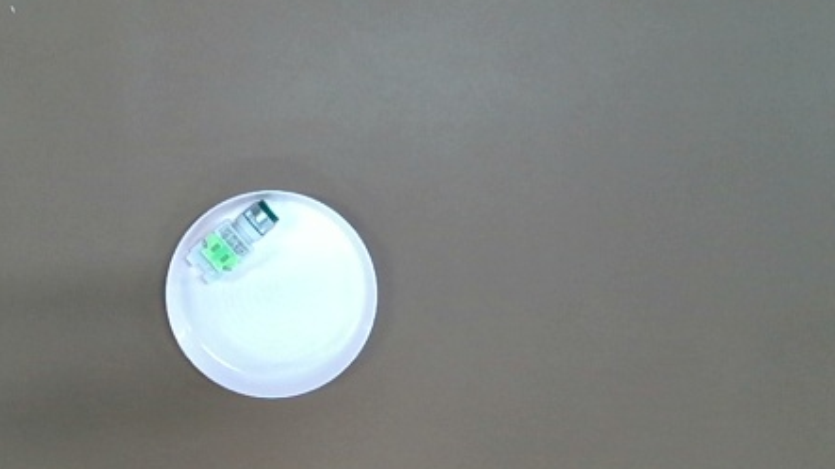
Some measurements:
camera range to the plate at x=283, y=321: 0.656 m
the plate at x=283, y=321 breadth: 0.184 m
